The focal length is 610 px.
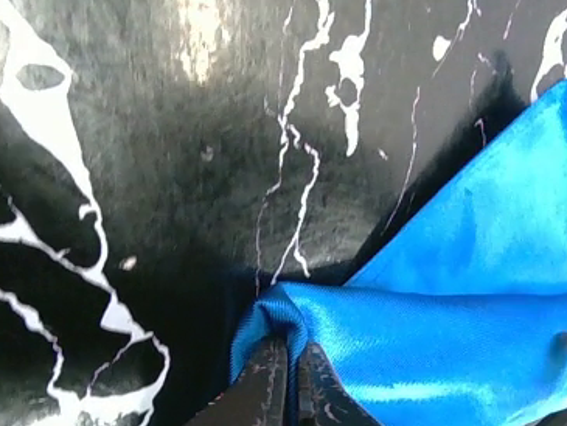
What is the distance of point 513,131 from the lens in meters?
0.18

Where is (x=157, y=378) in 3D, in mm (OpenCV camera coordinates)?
(-28, 36, 131)

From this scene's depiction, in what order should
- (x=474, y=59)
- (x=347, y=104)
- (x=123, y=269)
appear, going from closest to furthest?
1. (x=123, y=269)
2. (x=347, y=104)
3. (x=474, y=59)

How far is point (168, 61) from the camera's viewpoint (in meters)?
0.11

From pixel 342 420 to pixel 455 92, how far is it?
4.01 inches

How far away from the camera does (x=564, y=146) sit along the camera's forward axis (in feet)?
0.68

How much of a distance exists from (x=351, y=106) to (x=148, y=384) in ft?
0.25

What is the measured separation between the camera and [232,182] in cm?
12.5

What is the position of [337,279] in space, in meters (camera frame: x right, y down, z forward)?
(0.014, 0.018, 0.159)

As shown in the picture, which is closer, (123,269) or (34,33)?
(34,33)

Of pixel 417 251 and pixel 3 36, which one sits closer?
pixel 3 36

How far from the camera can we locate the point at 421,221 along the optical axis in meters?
0.17

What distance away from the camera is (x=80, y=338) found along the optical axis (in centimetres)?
11.5

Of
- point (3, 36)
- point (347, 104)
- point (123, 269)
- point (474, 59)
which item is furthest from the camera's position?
point (474, 59)

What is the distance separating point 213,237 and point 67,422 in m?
0.05

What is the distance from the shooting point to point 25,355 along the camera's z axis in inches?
4.27

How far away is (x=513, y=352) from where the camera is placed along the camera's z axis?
18.9 cm

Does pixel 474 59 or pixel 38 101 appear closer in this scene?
pixel 38 101

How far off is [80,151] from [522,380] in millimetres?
155

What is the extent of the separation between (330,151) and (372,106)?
0.01 meters

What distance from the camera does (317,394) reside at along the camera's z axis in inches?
4.31

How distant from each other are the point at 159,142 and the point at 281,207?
36mm

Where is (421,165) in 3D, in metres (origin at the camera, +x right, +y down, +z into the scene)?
(0.038, -0.013, 0.165)
